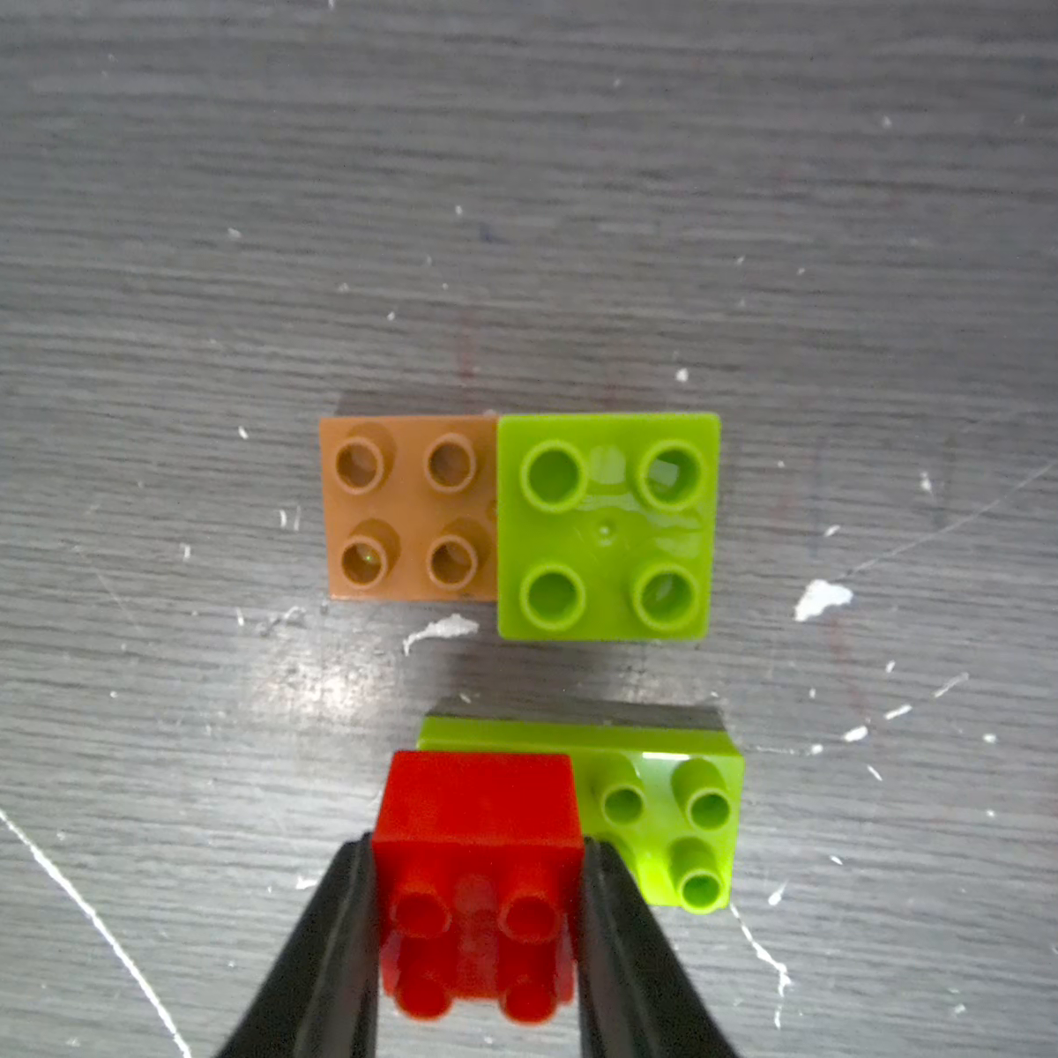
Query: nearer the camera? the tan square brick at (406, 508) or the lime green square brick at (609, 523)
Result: The lime green square brick.
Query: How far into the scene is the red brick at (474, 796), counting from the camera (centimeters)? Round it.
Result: 10 cm.
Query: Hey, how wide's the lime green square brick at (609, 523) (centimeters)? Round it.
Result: 3 cm.
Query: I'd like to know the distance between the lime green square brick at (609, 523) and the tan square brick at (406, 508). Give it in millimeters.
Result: 38 mm.
